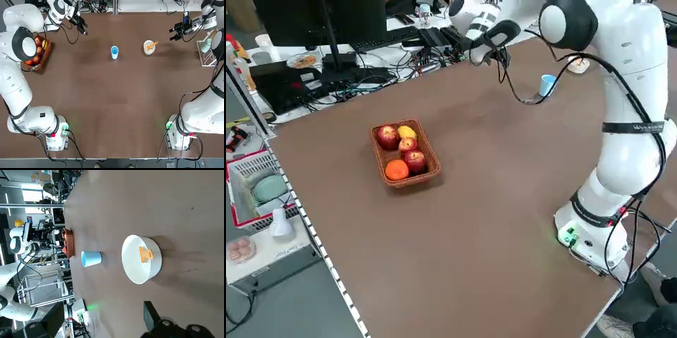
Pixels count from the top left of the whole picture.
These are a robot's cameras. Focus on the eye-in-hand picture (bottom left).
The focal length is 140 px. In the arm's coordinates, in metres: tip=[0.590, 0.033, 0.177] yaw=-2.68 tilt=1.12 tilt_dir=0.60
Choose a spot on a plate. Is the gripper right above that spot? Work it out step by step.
Plate: at (140, 259)
Where the gripper would land: (201, 274)
Offset right in the image: about -0.144 m
Offset up in the image: about -0.005 m (measured in the arm's xy plane; from this camera angle, the point appears above the landing spot)
Image right, in the arm's axes = (cos(yaw), sin(yaw)) = (cos(-2.68), sin(-2.68)) = (-0.895, -0.445)
Image up, in the arm's axes = (-sin(yaw), cos(yaw)) = (0.445, -0.895)
Move = offset right * image right + offset up * image up = -0.144 * (-0.895, -0.445) + (-0.005) * (0.445, -0.895) = (0.127, 0.069) m
Target = tip + move = (0.590, 0.033) + (0.127, 0.069) = (0.717, 0.102) m
Length of the move = sqrt(0.127^2 + 0.069^2) = 0.145 m
Lined up (within 0.02 m)? 0.145 >= 0.02, so no
